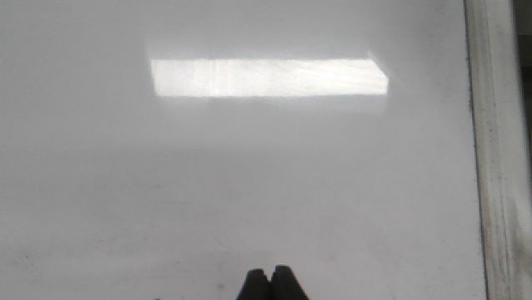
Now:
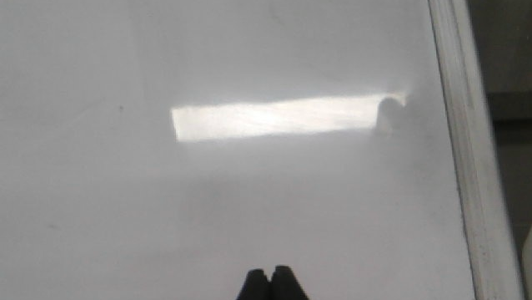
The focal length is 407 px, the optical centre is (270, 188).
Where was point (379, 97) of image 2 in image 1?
out of view
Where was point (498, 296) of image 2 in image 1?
[503, 176]
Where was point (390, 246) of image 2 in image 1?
[385, 118]
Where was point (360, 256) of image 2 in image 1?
[349, 126]
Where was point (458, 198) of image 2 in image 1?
[466, 68]
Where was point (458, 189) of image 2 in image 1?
[467, 58]
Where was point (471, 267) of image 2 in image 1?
[475, 145]
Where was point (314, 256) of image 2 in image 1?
[296, 124]
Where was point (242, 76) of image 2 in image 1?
out of view
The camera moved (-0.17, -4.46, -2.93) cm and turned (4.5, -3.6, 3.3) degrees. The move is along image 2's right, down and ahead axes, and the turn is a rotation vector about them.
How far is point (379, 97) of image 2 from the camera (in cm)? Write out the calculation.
Same point in image 1: out of view, so can't triangulate
Depth by eye ≈ 20.9 cm
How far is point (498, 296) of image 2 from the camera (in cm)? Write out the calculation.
Same point in image 1: (503, 176)
Lens distortion: small
Without the rotation = (503, 176) rotated by (-4.5, 3.6, -3.3) degrees = (538, 193)
Shift in y = 193 − 296 = -103 px
Pixels from centre = 193 − 188 = 5 px
Depth = (focal length × move down − pixels from centre × move ahead) / shift = (407 × (-4.46) − 5 × (-2.93)) / (-103) = (-1815.22 − (-14.65)) / (-103) = -1800.57 / (-103) = 17.5 cm
